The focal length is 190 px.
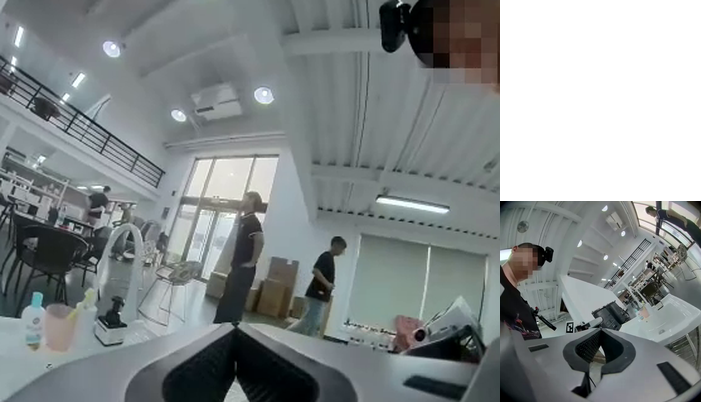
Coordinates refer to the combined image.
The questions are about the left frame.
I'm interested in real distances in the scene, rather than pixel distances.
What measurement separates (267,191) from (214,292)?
2982mm

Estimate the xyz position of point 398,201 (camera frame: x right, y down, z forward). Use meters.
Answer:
(2.228, -0.049, 2.508)

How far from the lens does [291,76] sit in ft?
5.054

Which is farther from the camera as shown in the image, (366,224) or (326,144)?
(366,224)

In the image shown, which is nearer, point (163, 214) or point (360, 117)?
point (360, 117)

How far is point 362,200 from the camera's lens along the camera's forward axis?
351.5 centimetres

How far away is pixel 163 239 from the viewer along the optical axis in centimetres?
511.5

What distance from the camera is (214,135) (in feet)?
18.832

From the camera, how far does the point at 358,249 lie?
3.933 m

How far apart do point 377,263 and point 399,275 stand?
600 millimetres

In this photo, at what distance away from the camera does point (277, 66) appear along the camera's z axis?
4.695 feet

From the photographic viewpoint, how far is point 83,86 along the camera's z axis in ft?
12.107

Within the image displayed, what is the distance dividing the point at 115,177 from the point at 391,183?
6473 mm

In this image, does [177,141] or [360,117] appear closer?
[360,117]

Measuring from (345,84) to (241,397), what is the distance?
2210 millimetres

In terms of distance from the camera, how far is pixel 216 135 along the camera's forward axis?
5.717 m

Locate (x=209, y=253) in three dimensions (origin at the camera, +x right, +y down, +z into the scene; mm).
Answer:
(-1118, 1454, 5057)

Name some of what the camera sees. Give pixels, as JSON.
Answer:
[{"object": "cup", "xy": [60, 328]}]
